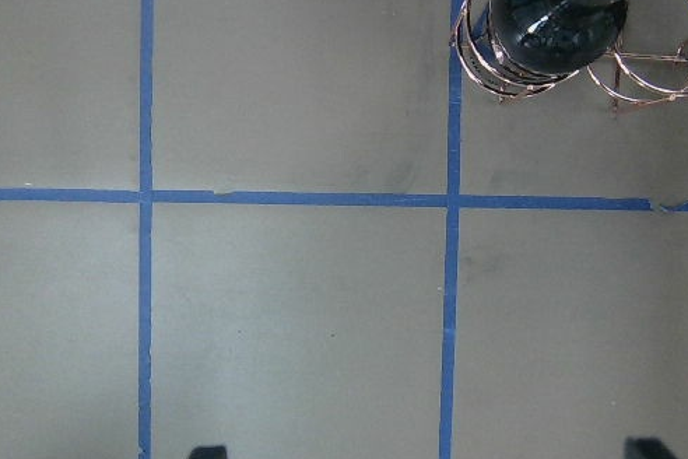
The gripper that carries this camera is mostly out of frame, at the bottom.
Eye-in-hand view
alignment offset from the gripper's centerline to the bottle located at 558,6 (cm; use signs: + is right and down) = [7.7, -14.6]
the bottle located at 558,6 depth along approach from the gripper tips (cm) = 16.7
